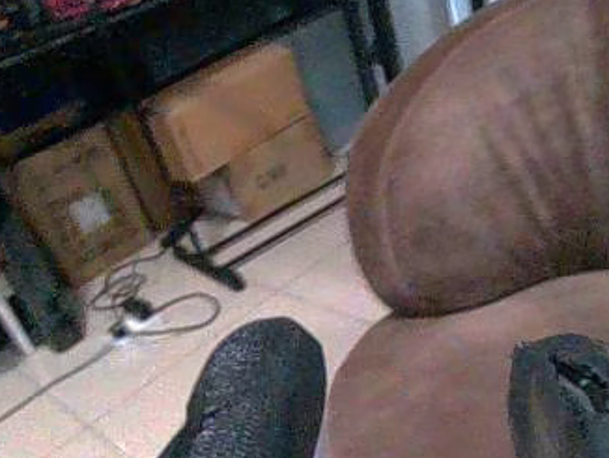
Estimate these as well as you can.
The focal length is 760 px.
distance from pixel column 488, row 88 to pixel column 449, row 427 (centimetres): 41.8
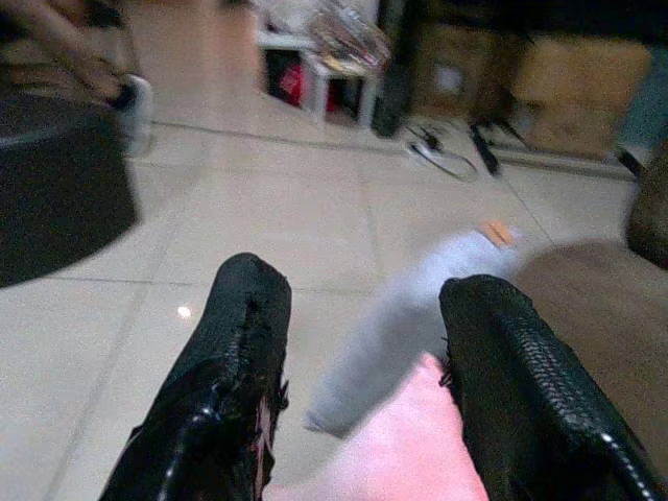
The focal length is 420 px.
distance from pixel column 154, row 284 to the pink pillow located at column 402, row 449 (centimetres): 79.6
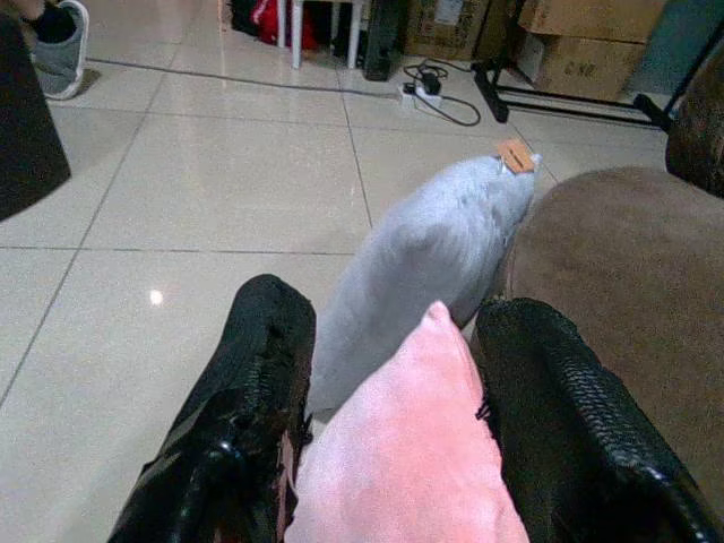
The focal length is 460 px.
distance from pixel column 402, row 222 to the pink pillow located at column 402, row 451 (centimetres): 21.4
